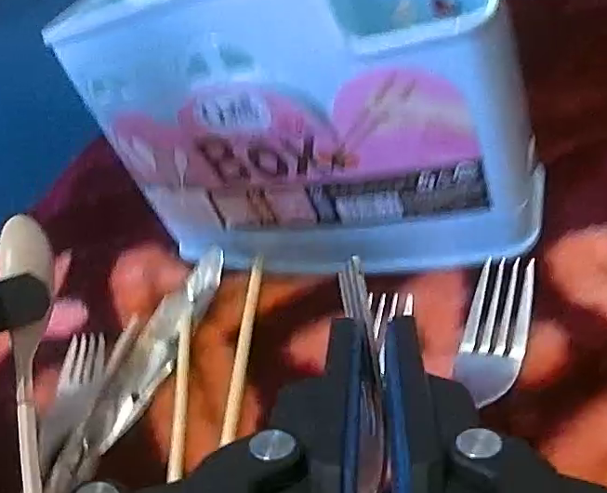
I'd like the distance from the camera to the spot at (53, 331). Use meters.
Roughly 0.294m.
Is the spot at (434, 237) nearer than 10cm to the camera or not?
no
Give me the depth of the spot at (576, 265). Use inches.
Around 8.0in.
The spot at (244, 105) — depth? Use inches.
The camera is 7.9in from the spot at (244, 105).
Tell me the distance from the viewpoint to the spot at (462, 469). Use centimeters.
It's roughly 7.3cm from the lens.
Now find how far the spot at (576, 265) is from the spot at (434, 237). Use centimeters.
About 5.9cm apart.
